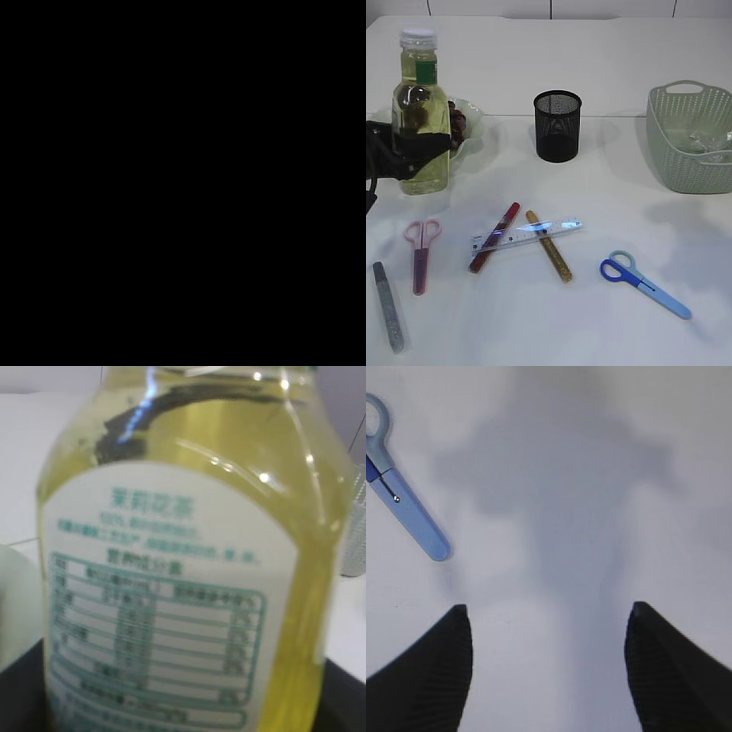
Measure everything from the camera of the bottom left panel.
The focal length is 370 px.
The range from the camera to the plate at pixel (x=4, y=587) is 270 mm.
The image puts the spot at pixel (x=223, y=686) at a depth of 74 mm.
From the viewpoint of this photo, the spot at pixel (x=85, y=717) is 75 mm away.
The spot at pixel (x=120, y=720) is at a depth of 74 mm.
